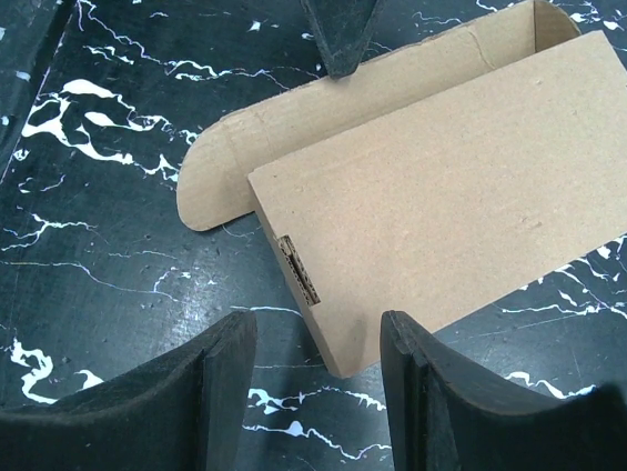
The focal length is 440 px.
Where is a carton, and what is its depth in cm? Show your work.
Location: (446, 202)
Edge pixels: (418, 100), (516, 288)
Size in the image = √((516 - 418)² + (288 - 100)²) = 212 px
Actual size ≈ 9.1 cm
Distance from the camera = focal length × actual size / size in the image = 440 × 9.1 / 212 = 18.9 cm
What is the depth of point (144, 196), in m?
0.224
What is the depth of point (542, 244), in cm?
18.4
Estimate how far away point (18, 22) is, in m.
0.236
